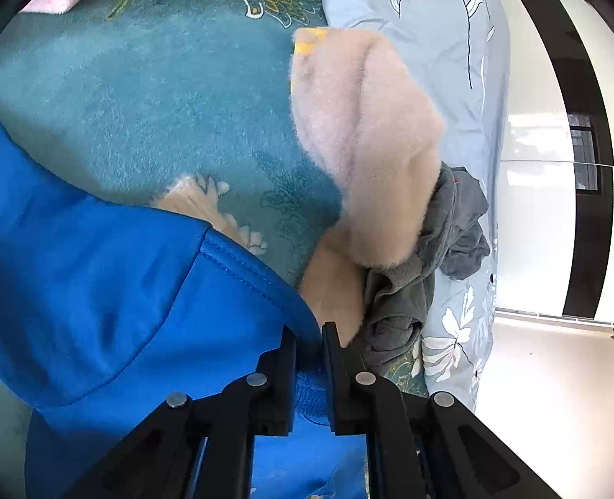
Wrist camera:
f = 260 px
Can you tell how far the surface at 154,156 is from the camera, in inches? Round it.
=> The camera is 7 in from the surface at 154,156.
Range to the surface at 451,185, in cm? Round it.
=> 26 cm from the camera.
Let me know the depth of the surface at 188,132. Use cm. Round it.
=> About 18 cm from the camera.
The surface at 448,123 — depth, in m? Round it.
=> Maybe 0.45 m.
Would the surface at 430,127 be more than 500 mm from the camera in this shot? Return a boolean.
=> False
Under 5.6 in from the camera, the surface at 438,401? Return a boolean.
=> True
